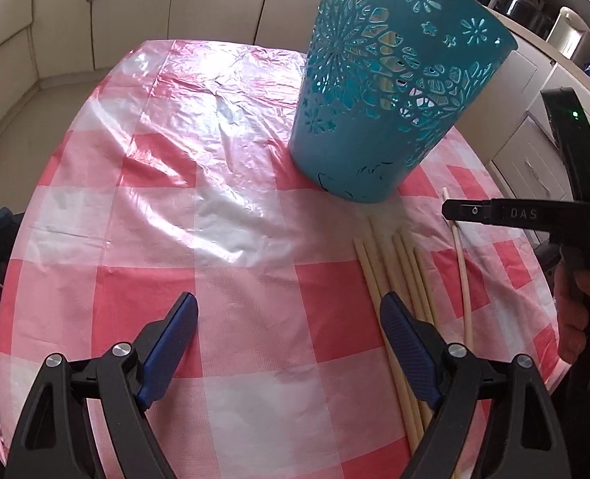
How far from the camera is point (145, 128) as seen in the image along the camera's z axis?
172 millimetres

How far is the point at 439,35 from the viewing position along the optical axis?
0.260 feet

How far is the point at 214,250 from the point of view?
0.140 m

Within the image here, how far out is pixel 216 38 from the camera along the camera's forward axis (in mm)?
816

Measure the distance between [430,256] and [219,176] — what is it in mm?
164

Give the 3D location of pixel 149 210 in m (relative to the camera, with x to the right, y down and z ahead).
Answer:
(-0.085, -0.016, 0.139)

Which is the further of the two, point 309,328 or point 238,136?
point 238,136

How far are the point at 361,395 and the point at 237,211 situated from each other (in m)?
0.126

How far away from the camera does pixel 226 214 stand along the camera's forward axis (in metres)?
0.154

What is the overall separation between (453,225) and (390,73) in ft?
0.526

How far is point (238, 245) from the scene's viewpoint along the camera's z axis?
146 millimetres

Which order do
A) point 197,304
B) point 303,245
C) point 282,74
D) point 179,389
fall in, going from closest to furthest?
point 179,389, point 197,304, point 303,245, point 282,74

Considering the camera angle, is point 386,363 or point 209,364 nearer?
point 209,364

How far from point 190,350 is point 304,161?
0.143 metres

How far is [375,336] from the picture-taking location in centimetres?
13.8

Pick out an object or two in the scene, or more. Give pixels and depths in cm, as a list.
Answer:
- teal cut-out basket (389,86): 11.2 cm

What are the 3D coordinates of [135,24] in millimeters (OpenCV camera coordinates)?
(-638, -852, 648)

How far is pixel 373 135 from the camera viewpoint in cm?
14.0
